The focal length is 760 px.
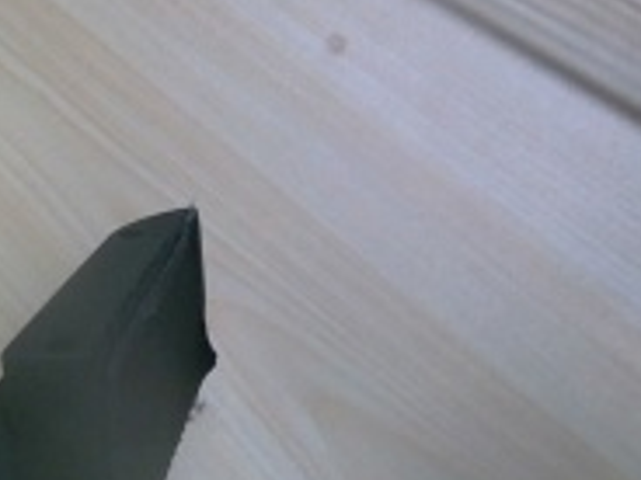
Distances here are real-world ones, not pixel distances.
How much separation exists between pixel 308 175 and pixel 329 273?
2.8 centimetres

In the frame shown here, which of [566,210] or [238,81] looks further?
[238,81]

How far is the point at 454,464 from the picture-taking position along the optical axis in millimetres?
184

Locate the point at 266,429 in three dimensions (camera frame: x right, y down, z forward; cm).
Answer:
(-1.4, 5.0, 20.5)

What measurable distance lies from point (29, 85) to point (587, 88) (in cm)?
17.9

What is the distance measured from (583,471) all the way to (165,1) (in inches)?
7.22

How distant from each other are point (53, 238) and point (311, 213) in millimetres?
87

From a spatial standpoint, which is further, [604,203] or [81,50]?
[81,50]

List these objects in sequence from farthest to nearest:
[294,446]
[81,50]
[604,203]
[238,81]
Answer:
[81,50] → [238,81] → [294,446] → [604,203]

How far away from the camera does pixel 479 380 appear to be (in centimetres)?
18.5

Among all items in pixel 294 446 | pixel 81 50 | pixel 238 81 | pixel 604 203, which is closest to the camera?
pixel 604 203

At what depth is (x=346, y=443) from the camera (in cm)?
19.6

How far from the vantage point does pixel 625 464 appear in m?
0.169

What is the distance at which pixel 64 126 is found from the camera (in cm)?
24.9

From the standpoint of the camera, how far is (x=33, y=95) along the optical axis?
0.256 meters

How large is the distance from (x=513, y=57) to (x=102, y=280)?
0.143m

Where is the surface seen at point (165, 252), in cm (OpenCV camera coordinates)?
(-1.8, 0.1, 9.1)

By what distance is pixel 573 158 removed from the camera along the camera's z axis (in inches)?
7.26

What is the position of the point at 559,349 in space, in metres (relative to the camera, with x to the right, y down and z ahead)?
(0.057, 0.026, 0.179)

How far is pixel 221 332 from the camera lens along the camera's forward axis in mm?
215

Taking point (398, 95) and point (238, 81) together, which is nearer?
point (398, 95)

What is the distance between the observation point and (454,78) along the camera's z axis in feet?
0.656
